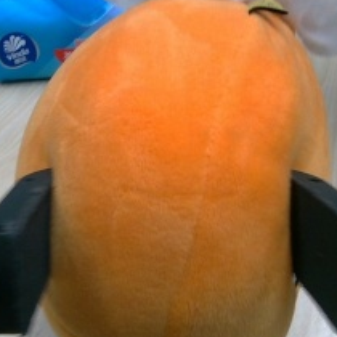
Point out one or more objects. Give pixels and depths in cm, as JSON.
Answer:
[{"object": "plush", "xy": [173, 137], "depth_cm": 7.7}]

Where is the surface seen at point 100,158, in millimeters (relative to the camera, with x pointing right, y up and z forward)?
(-16, 2, 78)

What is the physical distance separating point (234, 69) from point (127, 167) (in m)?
0.036

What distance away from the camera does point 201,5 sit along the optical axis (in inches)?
3.78

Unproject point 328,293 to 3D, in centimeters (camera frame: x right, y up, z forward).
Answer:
(3.5, -2.7, 7.9)

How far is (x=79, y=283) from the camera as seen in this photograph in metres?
0.079

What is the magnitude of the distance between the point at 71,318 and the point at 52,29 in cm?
24.2

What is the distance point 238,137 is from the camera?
3.15 inches

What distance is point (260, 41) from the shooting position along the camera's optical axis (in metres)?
0.093

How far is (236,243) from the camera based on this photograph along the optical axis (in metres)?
0.077

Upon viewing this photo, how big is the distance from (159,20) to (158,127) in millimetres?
32

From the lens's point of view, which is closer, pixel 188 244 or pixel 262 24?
pixel 188 244

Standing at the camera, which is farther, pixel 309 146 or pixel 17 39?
pixel 17 39

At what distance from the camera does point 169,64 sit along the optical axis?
84mm

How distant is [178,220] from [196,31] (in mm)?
49

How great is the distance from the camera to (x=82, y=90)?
8.5 centimetres

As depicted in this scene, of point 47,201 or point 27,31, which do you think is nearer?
point 47,201

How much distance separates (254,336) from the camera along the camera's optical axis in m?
0.081
